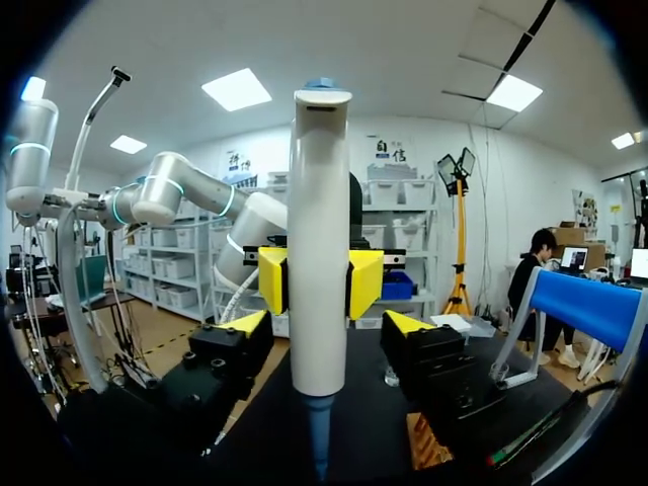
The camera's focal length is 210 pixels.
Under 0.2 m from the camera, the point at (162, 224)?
No.
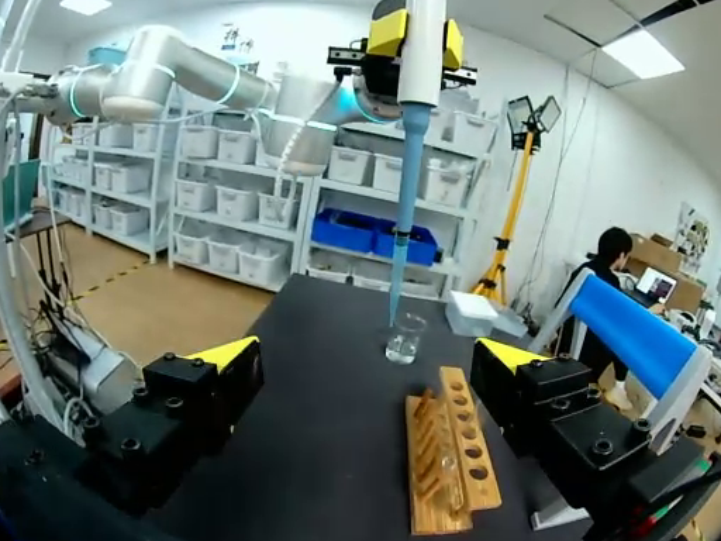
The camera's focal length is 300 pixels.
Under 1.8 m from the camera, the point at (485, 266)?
No.
